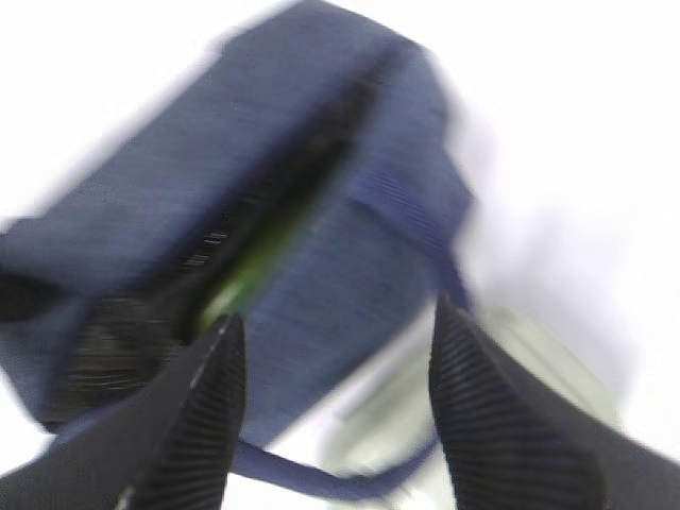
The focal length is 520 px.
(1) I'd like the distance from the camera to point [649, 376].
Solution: 0.290 metres
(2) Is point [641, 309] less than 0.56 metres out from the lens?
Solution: yes
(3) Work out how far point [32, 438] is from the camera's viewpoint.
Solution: 0.383 metres
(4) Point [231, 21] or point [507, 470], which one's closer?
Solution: point [507, 470]
